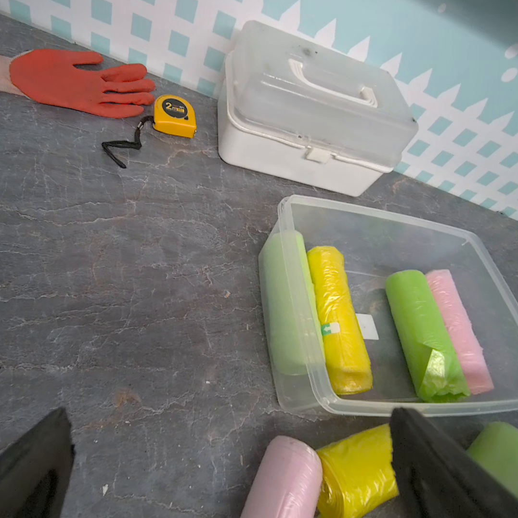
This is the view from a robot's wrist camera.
Q: Determine the length of the storage box at column 314, row 115. (Unit: m)
A: 0.264 meters
